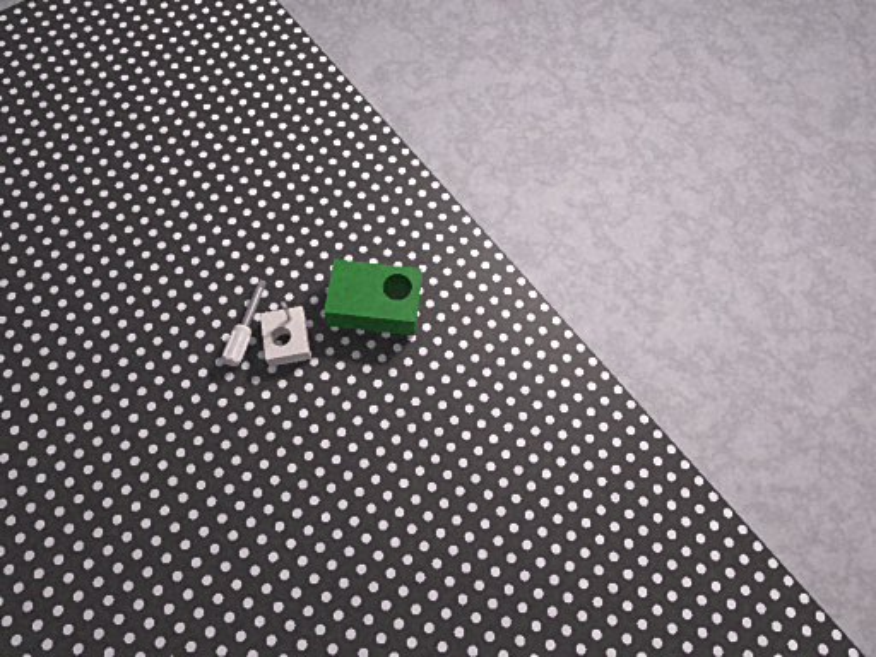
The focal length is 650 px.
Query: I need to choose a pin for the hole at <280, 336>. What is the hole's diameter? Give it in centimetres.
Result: 2.5 cm
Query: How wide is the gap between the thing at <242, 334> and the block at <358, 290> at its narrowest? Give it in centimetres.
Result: 8.5 cm
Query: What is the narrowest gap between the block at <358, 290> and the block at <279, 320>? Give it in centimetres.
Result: 2.7 cm
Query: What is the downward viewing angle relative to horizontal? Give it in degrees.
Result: 68°
